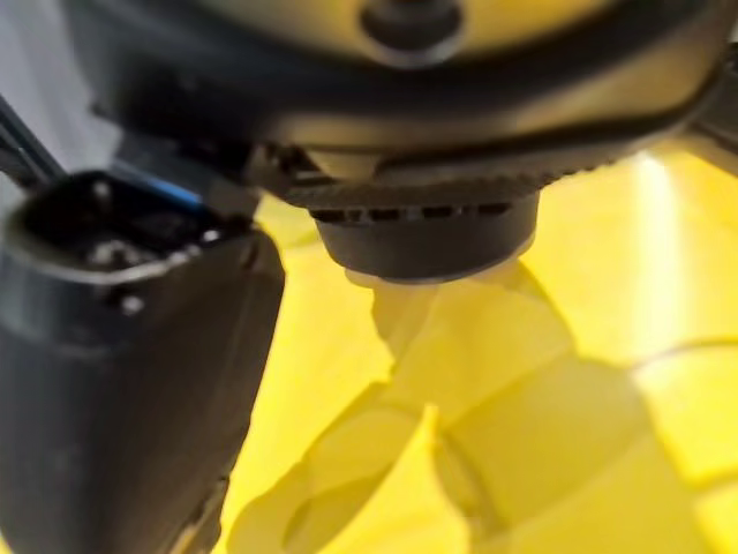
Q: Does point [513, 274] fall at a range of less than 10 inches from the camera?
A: yes
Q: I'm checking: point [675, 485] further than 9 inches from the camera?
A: no
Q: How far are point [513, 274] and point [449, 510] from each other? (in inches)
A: roughly 3.7 inches
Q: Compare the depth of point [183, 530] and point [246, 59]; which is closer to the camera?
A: point [246, 59]
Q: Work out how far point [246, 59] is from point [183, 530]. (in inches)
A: roughly 3.6 inches
